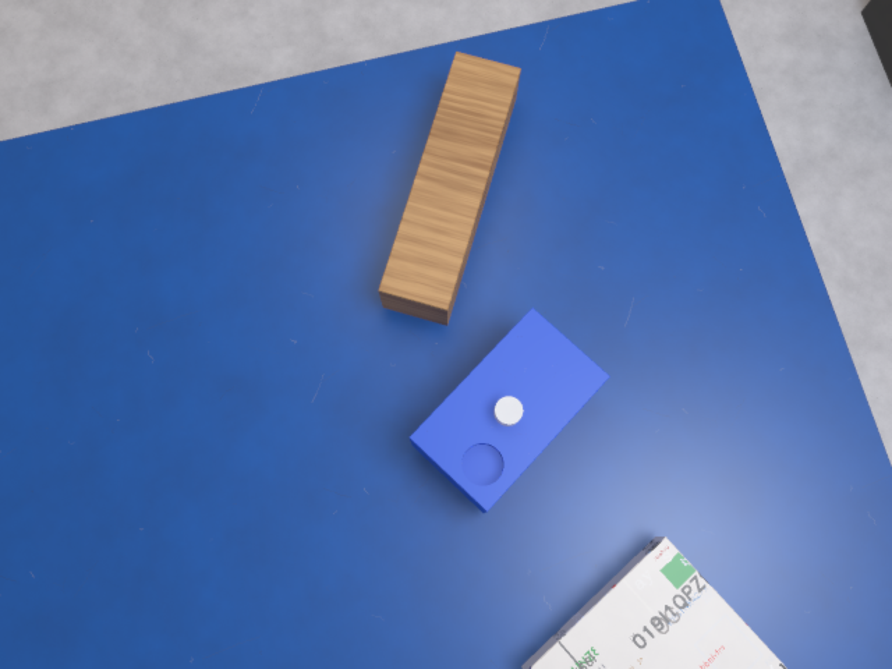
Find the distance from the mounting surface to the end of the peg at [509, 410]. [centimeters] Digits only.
1.4
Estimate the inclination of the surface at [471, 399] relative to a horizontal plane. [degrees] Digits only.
0
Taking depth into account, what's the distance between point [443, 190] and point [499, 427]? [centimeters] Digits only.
22.0
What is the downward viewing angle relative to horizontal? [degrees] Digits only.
77
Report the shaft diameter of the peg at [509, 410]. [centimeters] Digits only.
2.3
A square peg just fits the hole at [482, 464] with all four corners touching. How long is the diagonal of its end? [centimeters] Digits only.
3.5
